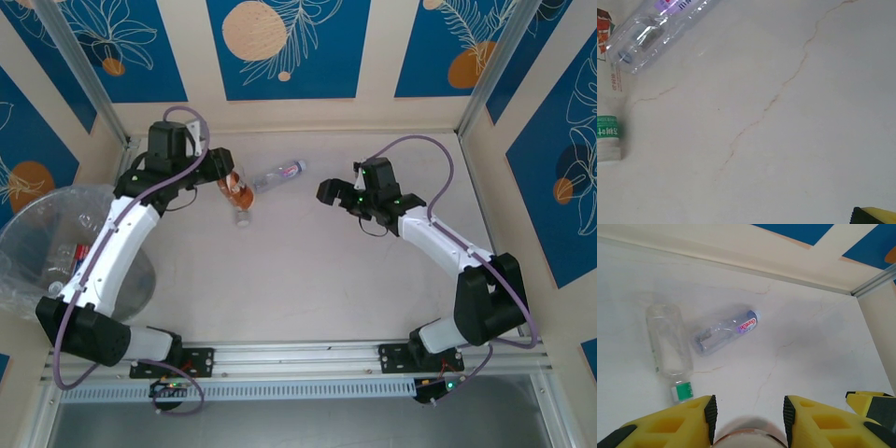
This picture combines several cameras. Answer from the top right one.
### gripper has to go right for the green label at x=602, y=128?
No.

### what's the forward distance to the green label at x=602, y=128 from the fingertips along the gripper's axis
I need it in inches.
8.9

